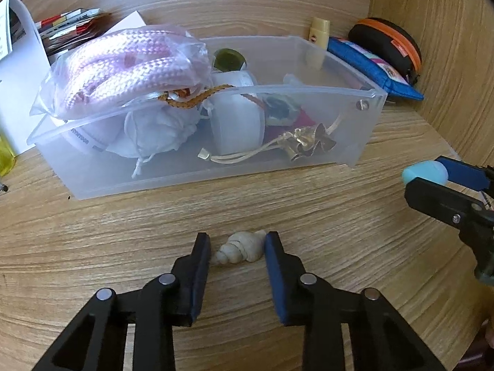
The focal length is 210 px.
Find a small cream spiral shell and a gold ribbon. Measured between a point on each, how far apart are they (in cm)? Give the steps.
Small cream spiral shell: at (239, 248), depth ≈ 12.1 cm
Gold ribbon: at (308, 142), depth ≈ 15.2 cm
Offset in the image plane ≈ 8.6 cm
Depth offset = 15.2 - 12.1 = 3.1 cm
Distance = √(offset in the image plane² + depth offset²) = √(8.6² + 3.1²) = 9.1 cm
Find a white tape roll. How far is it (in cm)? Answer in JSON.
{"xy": [235, 123], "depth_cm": 12.6}
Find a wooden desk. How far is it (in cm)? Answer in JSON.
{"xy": [100, 249], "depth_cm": 12.4}
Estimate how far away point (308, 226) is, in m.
0.141
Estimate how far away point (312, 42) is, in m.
0.311
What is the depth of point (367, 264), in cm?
12.0
